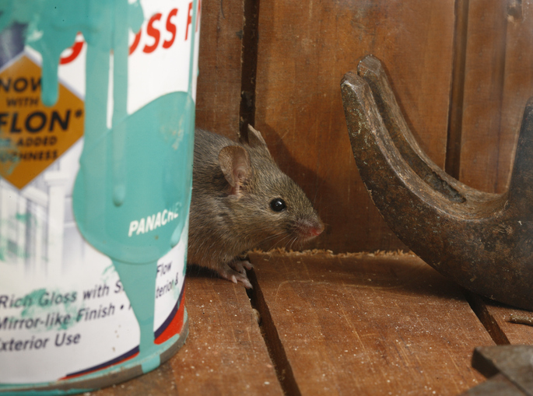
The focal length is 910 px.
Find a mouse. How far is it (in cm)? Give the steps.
Location: (243, 203)
Edge pixels: (227, 138), (250, 287)
Span in the image = √((250 - 227)² + (287 - 138)²) = 151 px
Physical span ≈ 4.1 cm
Distance from the camera = focal length · physical span / span in the image = 910 · 4.1 / 151 = 24.7 cm
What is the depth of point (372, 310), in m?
0.22
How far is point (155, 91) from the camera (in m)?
0.17
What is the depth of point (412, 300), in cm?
22.9
